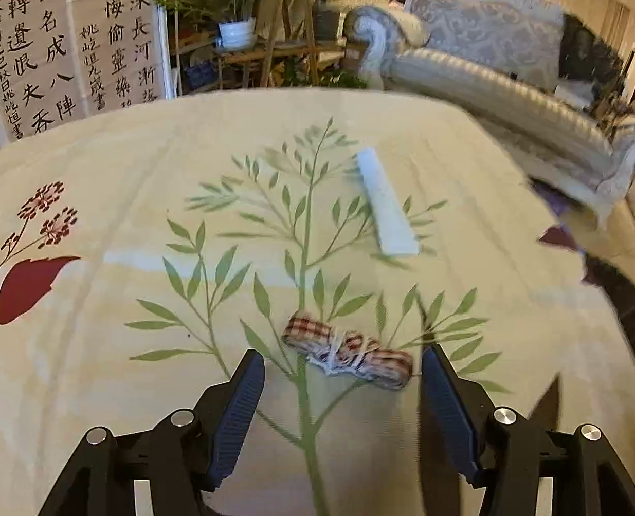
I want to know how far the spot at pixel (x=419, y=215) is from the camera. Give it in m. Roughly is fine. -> 0.20 m
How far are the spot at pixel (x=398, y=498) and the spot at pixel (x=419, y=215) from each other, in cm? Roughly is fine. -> 16 cm
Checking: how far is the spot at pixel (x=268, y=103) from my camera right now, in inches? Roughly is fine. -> 12 in
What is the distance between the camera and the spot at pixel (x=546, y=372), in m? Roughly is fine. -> 0.12 m
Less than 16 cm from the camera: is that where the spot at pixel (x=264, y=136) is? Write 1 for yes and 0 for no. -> 0
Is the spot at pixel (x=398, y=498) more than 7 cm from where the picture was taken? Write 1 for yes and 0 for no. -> 1
